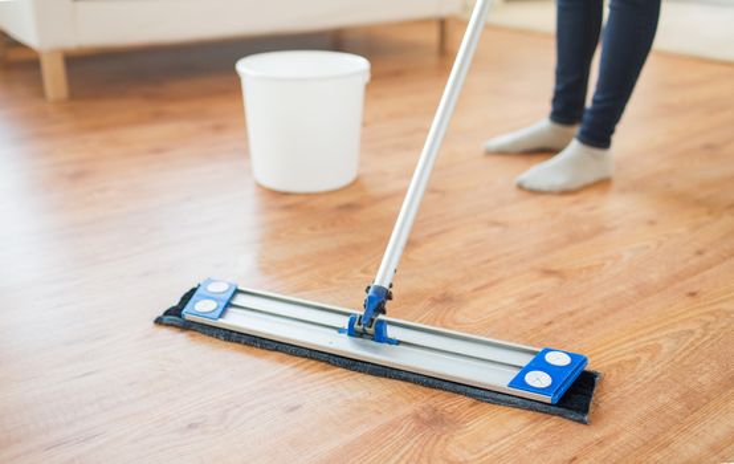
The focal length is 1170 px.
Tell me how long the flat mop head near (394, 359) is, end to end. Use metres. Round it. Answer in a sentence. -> The maximum extent of the flat mop head near (394, 359) is roughly 0.58 metres.
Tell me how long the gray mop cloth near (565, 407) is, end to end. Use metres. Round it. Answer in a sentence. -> The maximum extent of the gray mop cloth near (565, 407) is roughly 0.57 metres.
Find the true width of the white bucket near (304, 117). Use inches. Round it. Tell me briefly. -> The width of the white bucket near (304, 117) is 10 inches.
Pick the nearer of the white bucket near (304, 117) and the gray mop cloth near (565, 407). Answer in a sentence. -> The white bucket near (304, 117) and the gray mop cloth near (565, 407) differ in depth, and the closer of them is the gray mop cloth.
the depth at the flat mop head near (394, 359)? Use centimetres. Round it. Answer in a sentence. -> The range from the camera to the flat mop head near (394, 359) is 156 centimetres.
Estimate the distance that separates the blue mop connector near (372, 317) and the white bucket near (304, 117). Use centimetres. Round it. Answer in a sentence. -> From the blue mop connector near (372, 317) to the white bucket near (304, 117) it is 63 centimetres.
